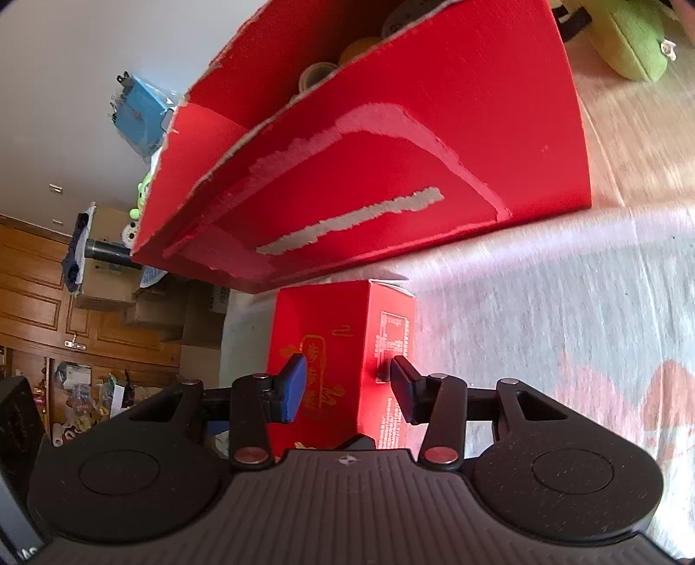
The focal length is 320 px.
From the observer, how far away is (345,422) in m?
0.15

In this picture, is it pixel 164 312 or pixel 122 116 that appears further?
pixel 164 312

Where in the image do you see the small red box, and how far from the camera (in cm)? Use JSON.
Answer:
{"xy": [343, 343], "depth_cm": 16.2}

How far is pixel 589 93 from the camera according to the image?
135mm

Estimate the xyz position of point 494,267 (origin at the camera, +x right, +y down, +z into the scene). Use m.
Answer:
(0.080, -0.008, 0.165)

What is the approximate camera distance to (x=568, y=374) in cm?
12.6

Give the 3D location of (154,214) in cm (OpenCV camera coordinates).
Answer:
(-16.9, -5.8, 24.3)

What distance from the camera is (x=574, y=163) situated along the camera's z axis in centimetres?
10.0

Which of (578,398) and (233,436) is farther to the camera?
(578,398)

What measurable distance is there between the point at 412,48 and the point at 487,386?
0.508 feet

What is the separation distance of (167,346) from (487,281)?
2.66 meters

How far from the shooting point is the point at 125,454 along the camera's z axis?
0.05 metres

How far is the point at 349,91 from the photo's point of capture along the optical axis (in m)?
0.08

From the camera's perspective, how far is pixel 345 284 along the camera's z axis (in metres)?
0.17

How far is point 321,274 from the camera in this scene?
24.7 cm

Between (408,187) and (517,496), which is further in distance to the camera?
(408,187)

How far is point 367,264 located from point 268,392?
0.14 meters

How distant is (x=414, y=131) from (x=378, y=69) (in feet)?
0.09
